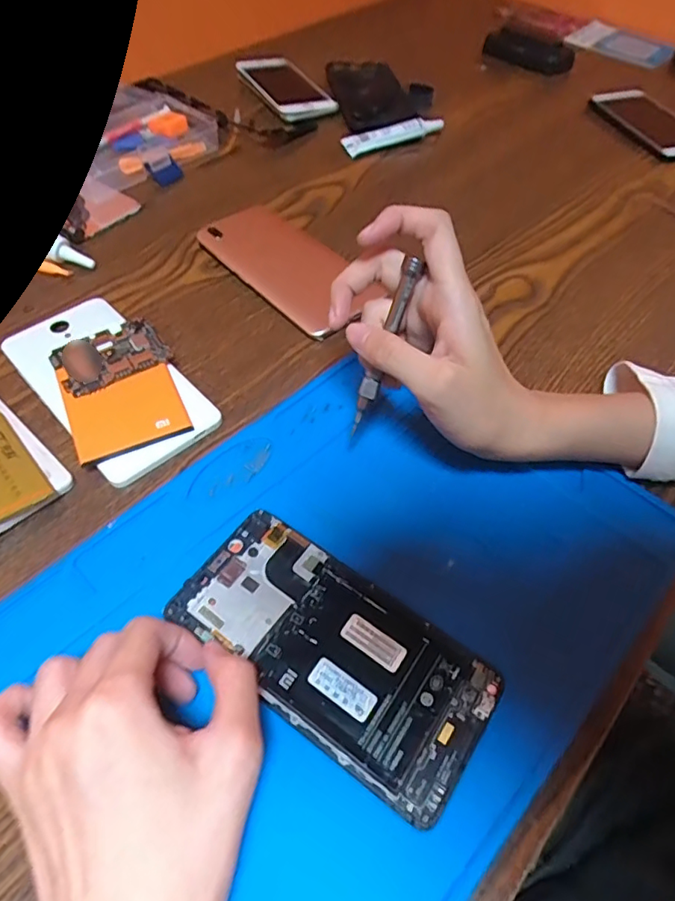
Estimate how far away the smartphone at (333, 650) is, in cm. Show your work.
Opposite edges: (215, 552), (469, 760)
Real size across the view ≈ 15.4 cm
Size in pixels = sqrt((469 - 215)^2 + (760 - 552)^2) = 328 px
Focal length ≈ 550 px
Distance = focal length * real size / size in pixels = 550 * 15.4 / 328 = 25.8 cm
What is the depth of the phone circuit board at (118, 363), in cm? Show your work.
Opposite edges: (56, 371), (155, 332)
Real size across the view ≈ 6.8 cm
Size in pixels = sqrt((155 - 56)^2 + (371 - 332)^2) = 106 px
Distance = focal length * real size / size in pixels = 550 * 6.8 / 106 = 35.3 cm
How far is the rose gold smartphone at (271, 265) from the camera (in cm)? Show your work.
Opposite edges: (202, 228), (329, 334)
Real size across the view ≈ 12.7 cm
Size in pixels = sqrt((329 - 202)^2 + (334 - 228)^2) = 165 px
Distance = focal length * real size / size in pixels = 550 * 12.7 / 165 = 42.3 cm
